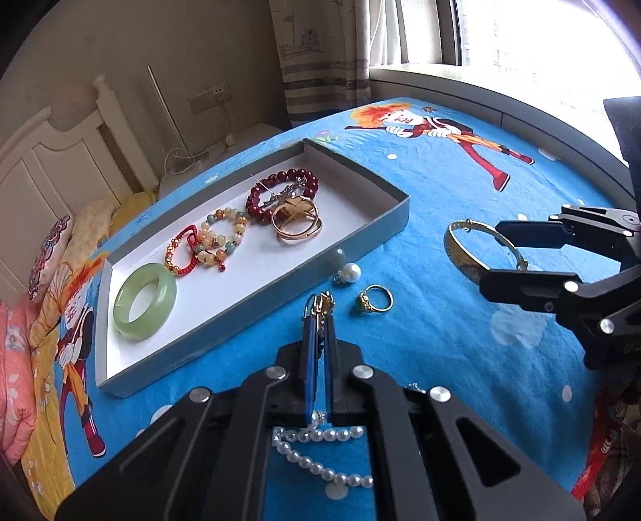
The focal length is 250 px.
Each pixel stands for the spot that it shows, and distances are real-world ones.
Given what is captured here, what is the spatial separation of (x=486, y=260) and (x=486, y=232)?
3.4 cm

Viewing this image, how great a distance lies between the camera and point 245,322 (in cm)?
15.8

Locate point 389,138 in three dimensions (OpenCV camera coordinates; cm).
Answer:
(10.0, -18.0, 31.3)

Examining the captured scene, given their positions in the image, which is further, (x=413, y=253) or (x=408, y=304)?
(x=413, y=253)

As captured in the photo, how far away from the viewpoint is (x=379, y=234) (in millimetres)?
181

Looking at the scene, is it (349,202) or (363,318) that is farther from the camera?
(349,202)

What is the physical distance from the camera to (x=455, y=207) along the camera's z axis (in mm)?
204

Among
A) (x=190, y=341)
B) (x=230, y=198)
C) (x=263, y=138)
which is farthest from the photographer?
(x=263, y=138)

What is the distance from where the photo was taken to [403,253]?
7.24 inches

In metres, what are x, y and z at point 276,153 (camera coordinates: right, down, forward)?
(-0.051, -0.131, 0.270)

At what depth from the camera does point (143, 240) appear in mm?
236

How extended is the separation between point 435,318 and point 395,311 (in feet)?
0.091

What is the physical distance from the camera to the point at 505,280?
0.306ft

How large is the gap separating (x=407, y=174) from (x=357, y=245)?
134 millimetres

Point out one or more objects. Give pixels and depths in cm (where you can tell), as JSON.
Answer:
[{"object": "shallow grey tray", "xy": [372, 240], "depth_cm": 18.0}, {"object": "pearl necklace", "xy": [316, 453]}, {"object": "green jade bangle", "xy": [144, 301]}, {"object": "gold ring", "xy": [374, 301]}]

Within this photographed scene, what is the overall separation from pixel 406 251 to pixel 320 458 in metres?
0.157

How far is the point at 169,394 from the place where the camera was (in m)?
0.141

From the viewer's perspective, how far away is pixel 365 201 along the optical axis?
224 millimetres
